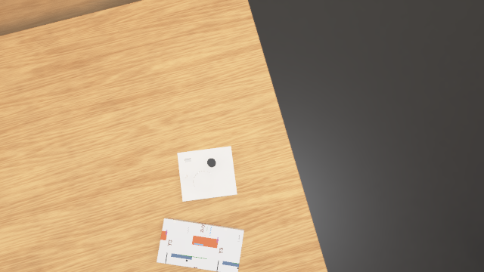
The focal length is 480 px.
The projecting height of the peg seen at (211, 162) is 22 millimetres.
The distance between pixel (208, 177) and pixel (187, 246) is 179 millimetres.
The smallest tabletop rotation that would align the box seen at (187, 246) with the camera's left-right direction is 9 deg.
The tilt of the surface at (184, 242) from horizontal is 0 deg.
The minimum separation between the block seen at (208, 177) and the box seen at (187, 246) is 44 millimetres.
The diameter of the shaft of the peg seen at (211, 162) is 20 millimetres.
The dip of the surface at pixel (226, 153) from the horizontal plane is 0 deg.
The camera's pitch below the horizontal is 81 deg.
